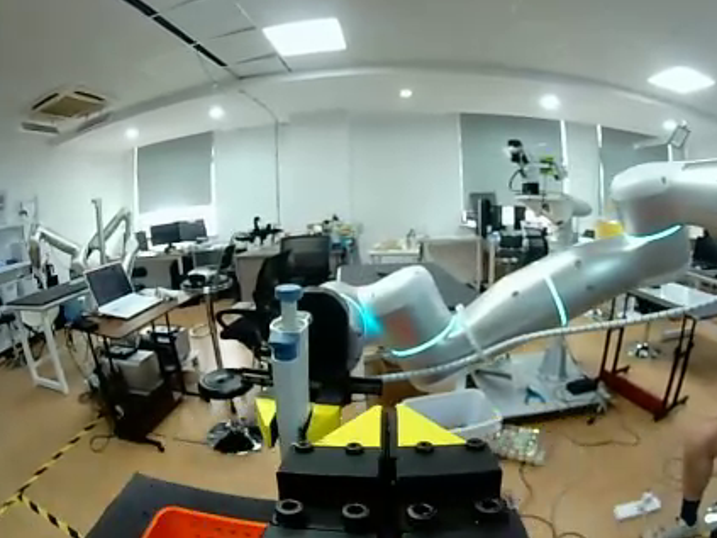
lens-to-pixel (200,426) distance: 1.9 m
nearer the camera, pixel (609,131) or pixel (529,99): pixel (529,99)
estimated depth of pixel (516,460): 1.5 m
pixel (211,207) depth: 5.3 m
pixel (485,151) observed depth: 4.8 m
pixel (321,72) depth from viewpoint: 3.2 m
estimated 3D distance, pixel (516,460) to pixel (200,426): 1.8 m
